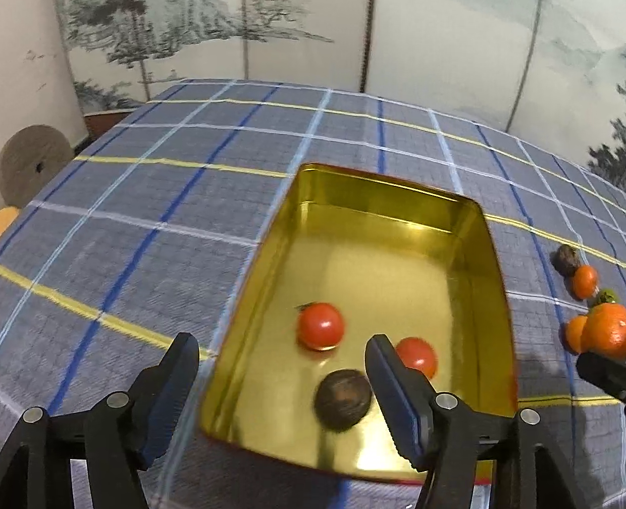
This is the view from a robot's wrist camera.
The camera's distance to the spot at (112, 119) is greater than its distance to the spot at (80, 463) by 112.0 centimetres.
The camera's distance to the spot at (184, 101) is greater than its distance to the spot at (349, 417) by 33.7 centimetres.
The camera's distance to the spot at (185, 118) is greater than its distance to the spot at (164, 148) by 6.9 centimetres.
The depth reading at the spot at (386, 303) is 23.6 centimetres.
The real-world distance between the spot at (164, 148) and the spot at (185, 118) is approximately 10.4 centimetres.
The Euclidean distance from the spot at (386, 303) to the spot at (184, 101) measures 51.1 centimetres.
